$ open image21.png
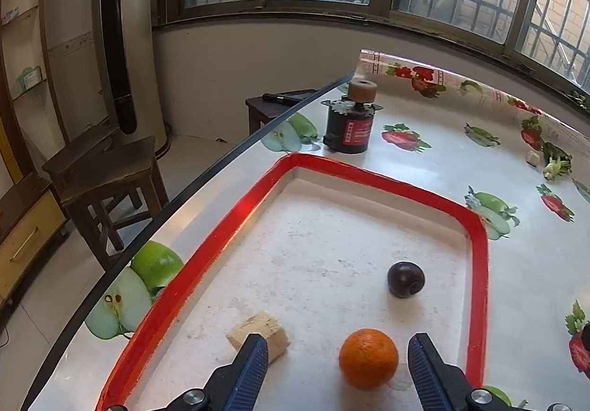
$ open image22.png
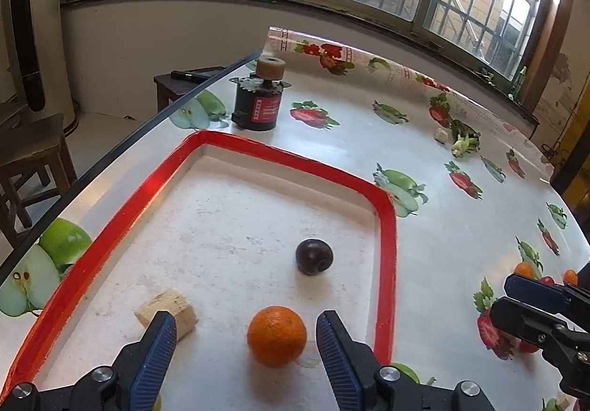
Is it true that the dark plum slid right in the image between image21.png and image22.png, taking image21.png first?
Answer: No
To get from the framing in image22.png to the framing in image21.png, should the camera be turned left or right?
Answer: Left
